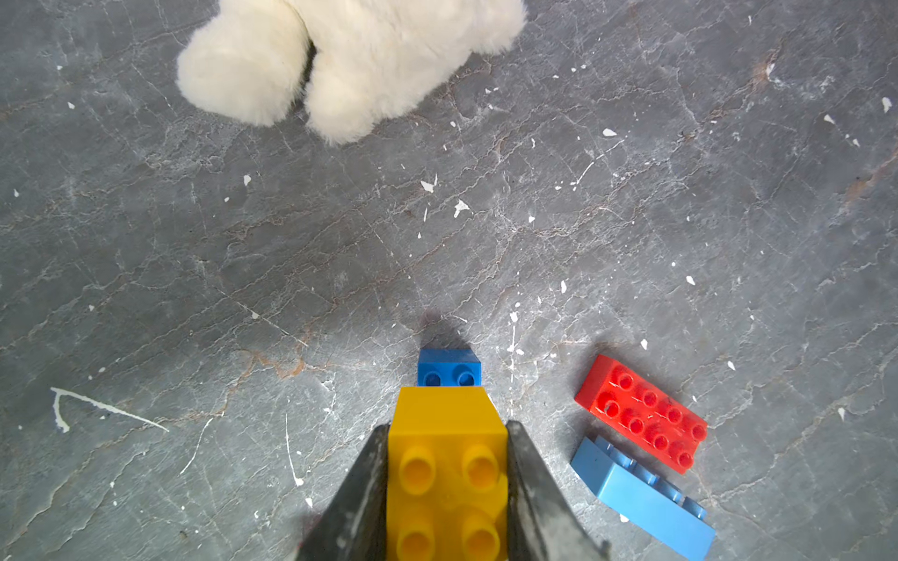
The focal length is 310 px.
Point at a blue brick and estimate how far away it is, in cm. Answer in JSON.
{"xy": [625, 485], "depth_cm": 16.4}
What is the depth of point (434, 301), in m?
0.196
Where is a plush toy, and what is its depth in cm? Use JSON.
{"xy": [391, 47], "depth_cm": 14.9}
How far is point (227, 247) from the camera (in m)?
0.191
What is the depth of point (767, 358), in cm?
20.7
